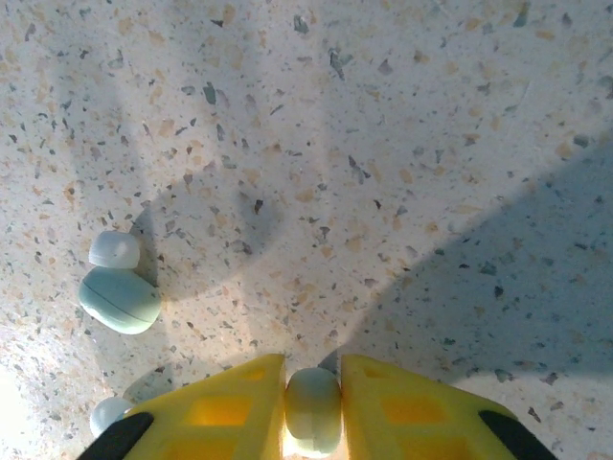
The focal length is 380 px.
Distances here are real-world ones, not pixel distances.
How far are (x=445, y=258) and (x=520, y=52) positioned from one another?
45 millimetres

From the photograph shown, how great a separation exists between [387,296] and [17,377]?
5.04 inches

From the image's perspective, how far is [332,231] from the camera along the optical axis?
0.298 feet

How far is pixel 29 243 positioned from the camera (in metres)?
0.114

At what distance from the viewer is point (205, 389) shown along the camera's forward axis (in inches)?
2.81

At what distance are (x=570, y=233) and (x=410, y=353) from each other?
0.045 m

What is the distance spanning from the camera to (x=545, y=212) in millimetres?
79

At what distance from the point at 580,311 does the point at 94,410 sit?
0.132m

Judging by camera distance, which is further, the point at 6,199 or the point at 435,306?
the point at 6,199

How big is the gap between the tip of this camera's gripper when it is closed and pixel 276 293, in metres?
0.022

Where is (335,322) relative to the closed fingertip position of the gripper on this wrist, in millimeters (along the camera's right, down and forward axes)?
(6, -12, 2)

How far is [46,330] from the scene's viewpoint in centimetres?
11.9

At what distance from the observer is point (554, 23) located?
7.2 cm

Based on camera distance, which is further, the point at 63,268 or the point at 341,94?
the point at 63,268

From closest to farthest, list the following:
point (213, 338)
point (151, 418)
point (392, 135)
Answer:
point (151, 418)
point (392, 135)
point (213, 338)

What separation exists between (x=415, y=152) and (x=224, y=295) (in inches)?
2.39

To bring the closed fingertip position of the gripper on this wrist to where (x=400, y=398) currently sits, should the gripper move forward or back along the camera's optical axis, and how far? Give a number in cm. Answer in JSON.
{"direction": "back", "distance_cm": 2.3}

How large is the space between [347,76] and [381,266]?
44 mm

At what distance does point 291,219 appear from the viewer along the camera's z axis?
9.3 centimetres

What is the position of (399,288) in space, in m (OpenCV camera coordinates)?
(0.022, 0.013, 0.090)

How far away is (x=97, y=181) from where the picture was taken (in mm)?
104

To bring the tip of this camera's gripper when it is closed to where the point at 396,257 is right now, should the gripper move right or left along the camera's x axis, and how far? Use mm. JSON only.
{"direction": "right", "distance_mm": 19}

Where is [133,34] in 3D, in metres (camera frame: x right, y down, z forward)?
(-0.043, -0.050, 0.092)

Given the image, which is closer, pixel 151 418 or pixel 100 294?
pixel 151 418

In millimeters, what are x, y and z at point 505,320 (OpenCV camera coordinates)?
(45, 20, 86)

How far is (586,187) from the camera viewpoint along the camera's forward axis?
0.076 m

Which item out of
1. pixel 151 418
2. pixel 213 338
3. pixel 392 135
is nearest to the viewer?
pixel 151 418
